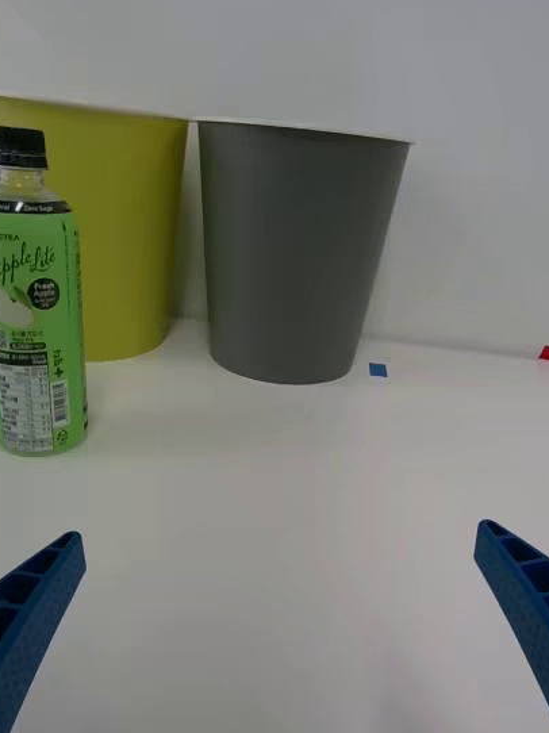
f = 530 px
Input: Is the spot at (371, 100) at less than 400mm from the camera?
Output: no
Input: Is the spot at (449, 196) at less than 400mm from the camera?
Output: no
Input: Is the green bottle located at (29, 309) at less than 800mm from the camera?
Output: yes
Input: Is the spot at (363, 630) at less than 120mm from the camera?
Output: no
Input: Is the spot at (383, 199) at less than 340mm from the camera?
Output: no
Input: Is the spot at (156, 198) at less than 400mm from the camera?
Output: no
